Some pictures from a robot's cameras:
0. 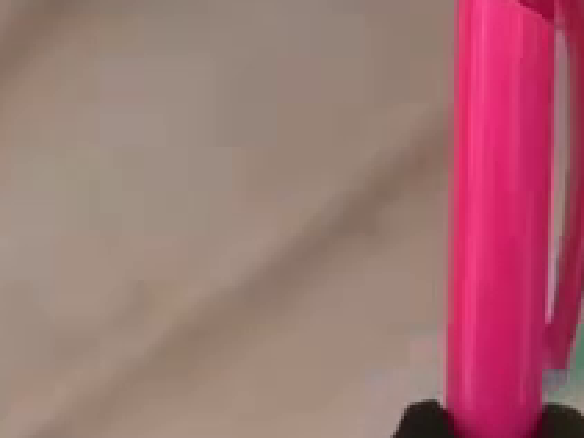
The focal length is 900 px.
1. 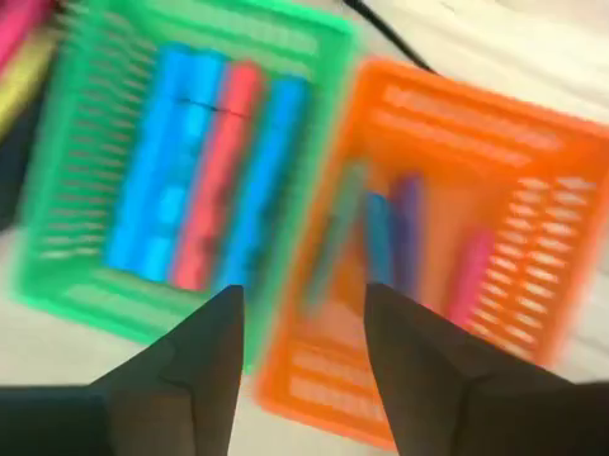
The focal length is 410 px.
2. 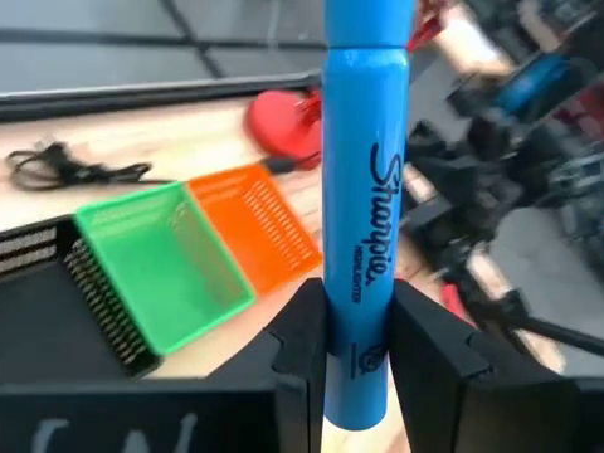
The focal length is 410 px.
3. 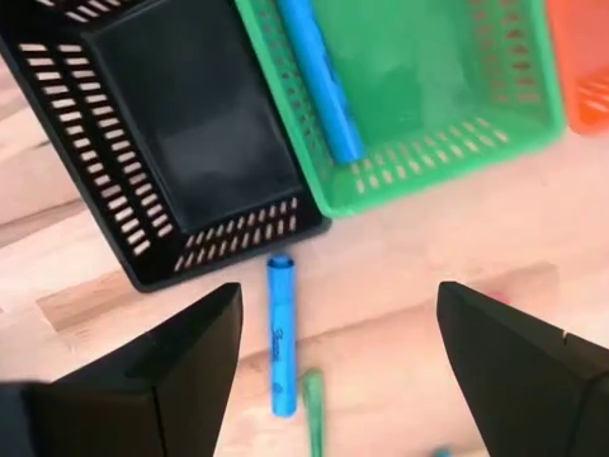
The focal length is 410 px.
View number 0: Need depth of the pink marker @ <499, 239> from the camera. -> ~102 mm
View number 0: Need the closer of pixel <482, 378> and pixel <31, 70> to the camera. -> Pixel <482, 378>
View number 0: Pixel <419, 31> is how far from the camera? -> ~206 mm
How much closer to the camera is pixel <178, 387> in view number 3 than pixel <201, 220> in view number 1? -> 142 mm
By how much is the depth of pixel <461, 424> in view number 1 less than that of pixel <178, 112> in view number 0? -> 153 mm
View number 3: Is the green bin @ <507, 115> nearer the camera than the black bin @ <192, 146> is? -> Yes
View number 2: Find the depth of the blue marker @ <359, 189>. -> ~80 mm
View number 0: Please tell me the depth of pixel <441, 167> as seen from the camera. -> ~212 mm
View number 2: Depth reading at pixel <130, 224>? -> ~430 mm
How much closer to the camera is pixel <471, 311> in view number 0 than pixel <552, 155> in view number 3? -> 129 mm
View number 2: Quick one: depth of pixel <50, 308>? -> ~367 mm
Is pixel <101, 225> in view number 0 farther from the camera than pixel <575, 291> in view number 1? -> Yes
